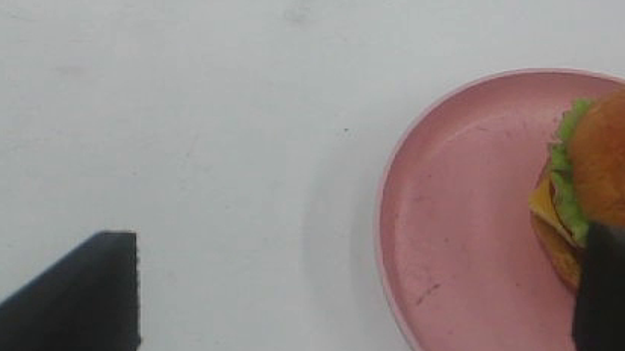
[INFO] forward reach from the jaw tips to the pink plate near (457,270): 224 millimetres
